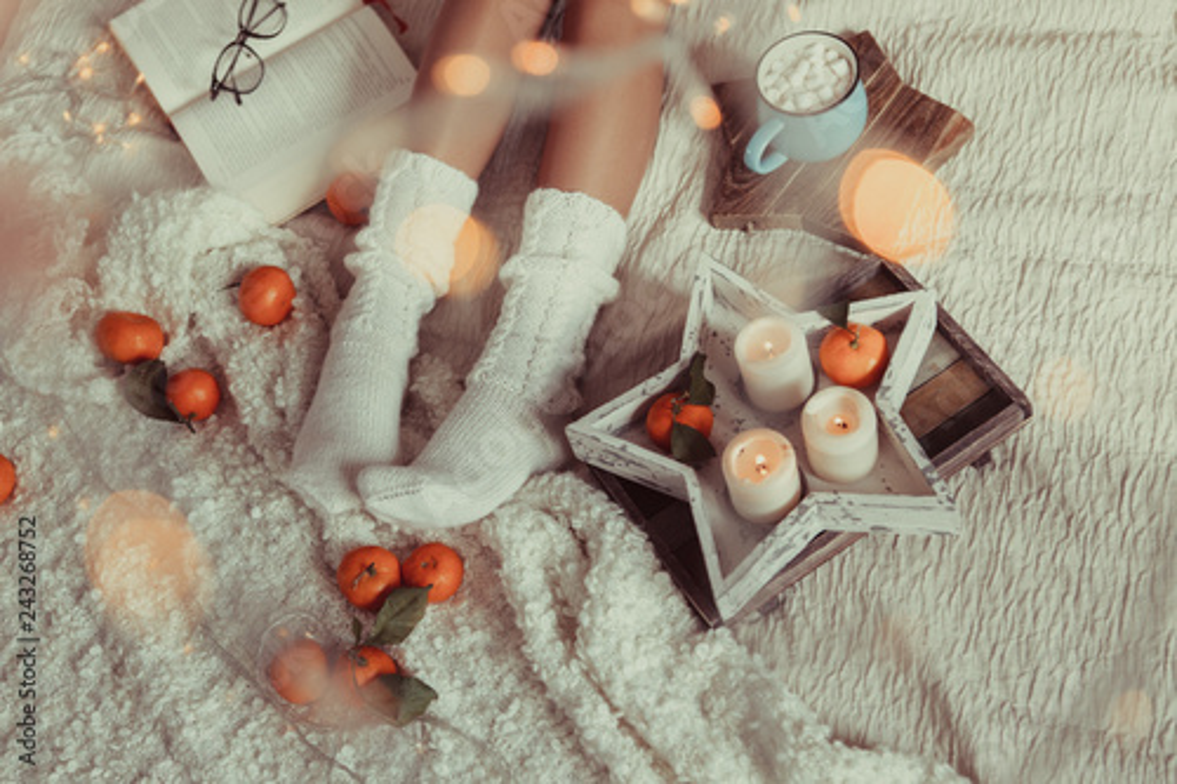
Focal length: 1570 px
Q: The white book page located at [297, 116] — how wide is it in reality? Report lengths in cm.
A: About 12.3 cm.
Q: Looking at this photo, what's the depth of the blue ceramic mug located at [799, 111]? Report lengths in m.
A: I'd say 1.288 m.
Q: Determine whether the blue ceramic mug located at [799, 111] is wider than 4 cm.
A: yes
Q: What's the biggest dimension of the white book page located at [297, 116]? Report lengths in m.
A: Roughly 0.220 m.
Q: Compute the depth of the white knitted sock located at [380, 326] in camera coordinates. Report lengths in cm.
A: It's about 135.6 cm away.
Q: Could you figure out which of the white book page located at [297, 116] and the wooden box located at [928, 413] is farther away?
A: The white book page is deeper.
